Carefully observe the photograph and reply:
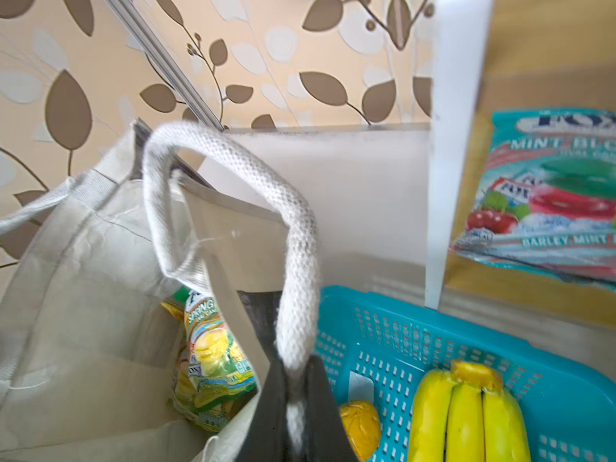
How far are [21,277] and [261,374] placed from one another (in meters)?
0.282

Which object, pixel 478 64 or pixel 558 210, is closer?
pixel 478 64

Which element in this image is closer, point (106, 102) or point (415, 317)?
point (415, 317)

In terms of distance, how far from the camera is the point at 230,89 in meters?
0.677

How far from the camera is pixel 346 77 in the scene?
522 mm

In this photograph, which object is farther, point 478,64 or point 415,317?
point 415,317

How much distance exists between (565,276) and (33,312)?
444 millimetres

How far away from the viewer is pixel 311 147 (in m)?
0.609

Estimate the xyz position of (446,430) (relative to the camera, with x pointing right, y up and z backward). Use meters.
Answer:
(0.136, -0.185, -0.268)

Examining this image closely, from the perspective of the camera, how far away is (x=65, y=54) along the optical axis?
519mm

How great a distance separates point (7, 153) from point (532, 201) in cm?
80.5

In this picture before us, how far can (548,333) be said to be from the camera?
0.992ft

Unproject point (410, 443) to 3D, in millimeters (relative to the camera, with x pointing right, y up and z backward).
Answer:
(106, -209, -282)

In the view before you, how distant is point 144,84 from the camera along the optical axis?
65.5cm

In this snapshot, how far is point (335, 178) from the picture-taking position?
533 mm

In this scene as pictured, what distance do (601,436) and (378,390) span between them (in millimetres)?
190

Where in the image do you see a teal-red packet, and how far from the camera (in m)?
(566, 200), 0.180 m

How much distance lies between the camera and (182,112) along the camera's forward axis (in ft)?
2.477
